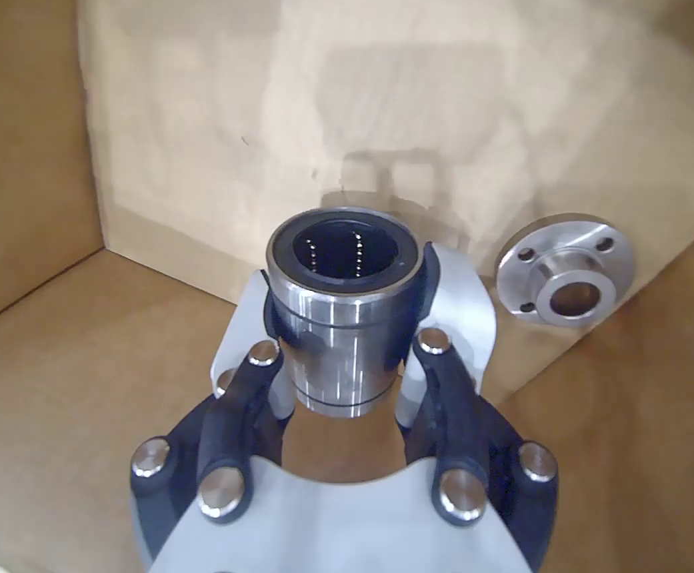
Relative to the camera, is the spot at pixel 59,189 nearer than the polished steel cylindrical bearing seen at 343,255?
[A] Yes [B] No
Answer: [B]
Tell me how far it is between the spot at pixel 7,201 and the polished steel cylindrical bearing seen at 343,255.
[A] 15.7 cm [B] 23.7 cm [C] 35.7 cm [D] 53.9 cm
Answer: [A]
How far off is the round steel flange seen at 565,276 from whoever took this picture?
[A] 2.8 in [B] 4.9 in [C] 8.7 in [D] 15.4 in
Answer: [B]
